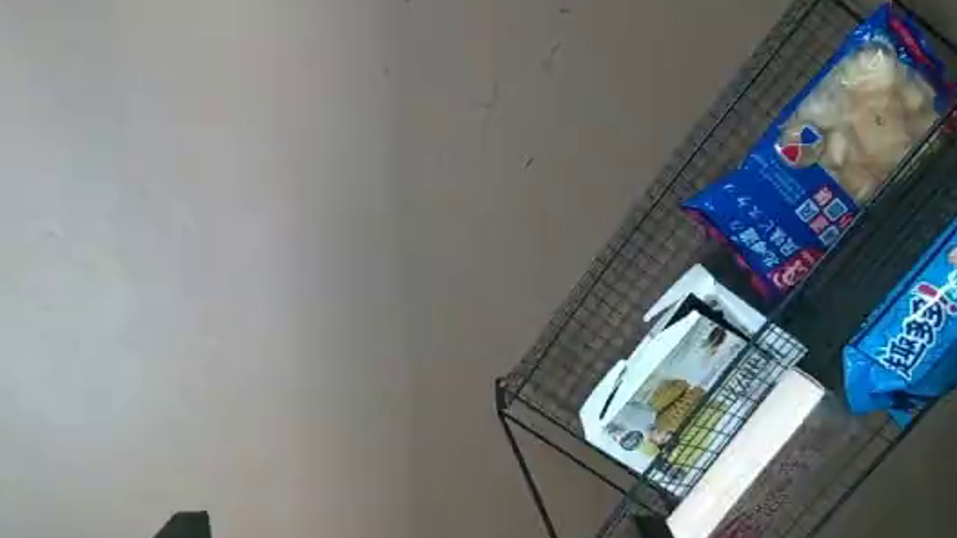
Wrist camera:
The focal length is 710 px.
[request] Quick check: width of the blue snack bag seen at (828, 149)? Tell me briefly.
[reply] 8.7 centimetres, roughly.
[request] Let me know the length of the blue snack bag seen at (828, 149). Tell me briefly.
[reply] close to 18.7 centimetres
